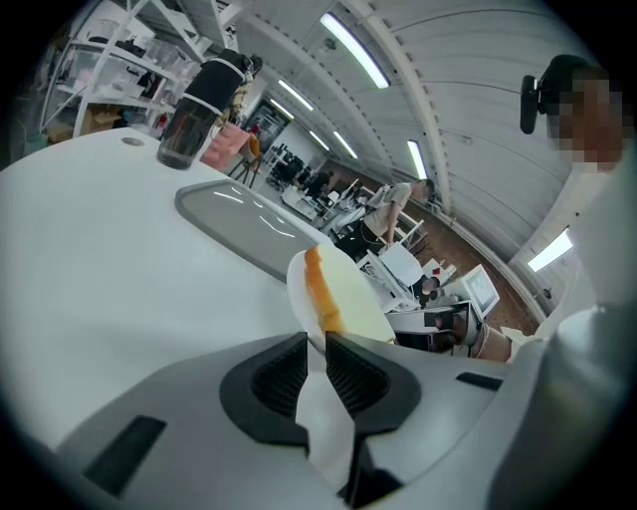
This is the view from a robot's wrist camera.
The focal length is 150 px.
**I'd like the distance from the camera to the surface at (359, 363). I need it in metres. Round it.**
Estimated at 0.07 metres.

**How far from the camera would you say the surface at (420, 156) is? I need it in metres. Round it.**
Looks like 2.07 metres.

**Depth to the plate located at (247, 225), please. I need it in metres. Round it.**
It's about 0.26 metres away.

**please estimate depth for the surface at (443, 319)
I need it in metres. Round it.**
I'd say 0.15 metres.

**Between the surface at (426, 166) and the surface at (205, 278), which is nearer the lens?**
Looks like the surface at (205, 278).

